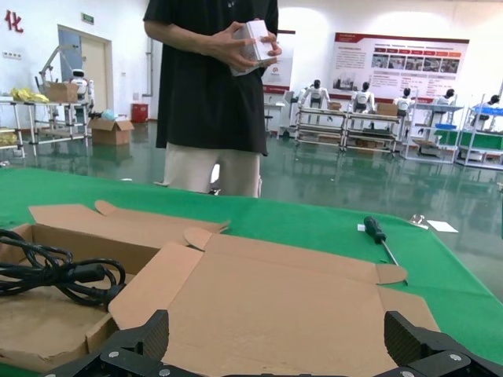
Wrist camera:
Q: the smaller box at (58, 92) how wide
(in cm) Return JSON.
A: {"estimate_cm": 26}
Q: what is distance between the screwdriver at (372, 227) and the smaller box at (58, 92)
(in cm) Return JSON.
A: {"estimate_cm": 489}
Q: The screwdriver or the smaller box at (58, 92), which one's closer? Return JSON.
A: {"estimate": "screwdriver"}
